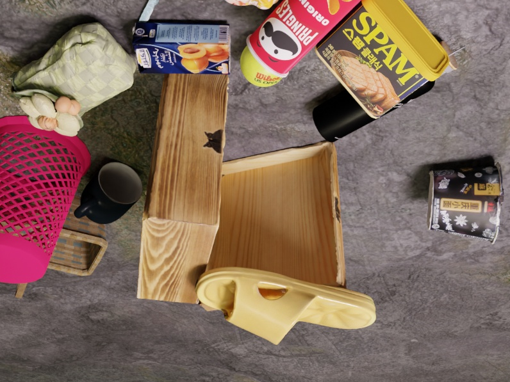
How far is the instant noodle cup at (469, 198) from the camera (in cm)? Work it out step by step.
Edges: (492, 164), (492, 243)
Real size across the line of sight ≈ 13.6 cm
Size in the image = 243 − 164 = 79 px
Focal length ≈ 590 px
Distance = focal length × real size ÷ size in the image = 590 × 13.6 ÷ 79 = 101.6 cm
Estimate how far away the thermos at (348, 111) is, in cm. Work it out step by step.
Edges: (315, 127), (463, 49)
Real size across the line of sight ≈ 24.0 cm
Size in the image = √((463 − 315)² + (127 − 49)²) = 167 px
Distance = focal length × real size ÷ size in the image = 590 × 24.0 ÷ 167 = 84.8 cm
